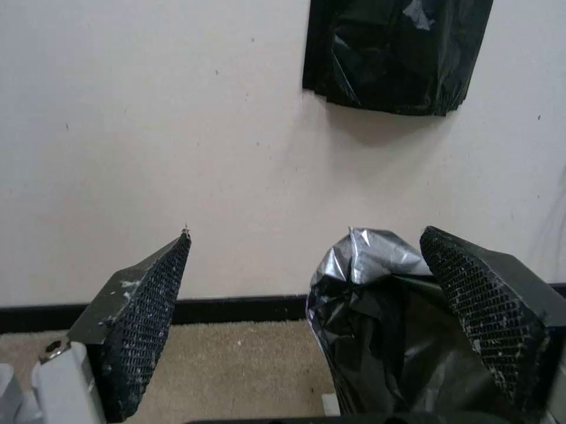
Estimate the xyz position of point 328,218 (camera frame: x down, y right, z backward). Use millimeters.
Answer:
(7, 100, -622)

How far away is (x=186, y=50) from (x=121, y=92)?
126 mm

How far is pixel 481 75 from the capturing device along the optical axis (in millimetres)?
534

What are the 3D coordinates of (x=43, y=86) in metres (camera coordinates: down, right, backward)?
(-0.159, -0.395, -0.471)

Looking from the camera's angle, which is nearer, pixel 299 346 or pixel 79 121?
pixel 79 121

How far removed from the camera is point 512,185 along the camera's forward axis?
2.047 feet

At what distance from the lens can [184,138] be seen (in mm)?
529

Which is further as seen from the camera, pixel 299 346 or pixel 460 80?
pixel 299 346

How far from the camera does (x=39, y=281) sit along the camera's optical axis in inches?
23.63

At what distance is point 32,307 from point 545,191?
1.139 metres

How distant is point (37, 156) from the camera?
0.508 metres

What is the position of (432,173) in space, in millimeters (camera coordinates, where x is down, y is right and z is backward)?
(-65, 315, -602)

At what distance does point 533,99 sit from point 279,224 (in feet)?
1.747

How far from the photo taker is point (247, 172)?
568 millimetres

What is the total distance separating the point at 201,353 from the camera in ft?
2.040

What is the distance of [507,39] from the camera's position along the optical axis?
1.677 feet

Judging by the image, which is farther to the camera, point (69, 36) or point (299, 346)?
point (299, 346)

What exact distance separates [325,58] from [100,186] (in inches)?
17.83

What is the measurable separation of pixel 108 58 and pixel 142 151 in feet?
0.412

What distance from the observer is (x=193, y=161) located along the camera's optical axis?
1.793 feet

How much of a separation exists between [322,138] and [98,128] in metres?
0.407
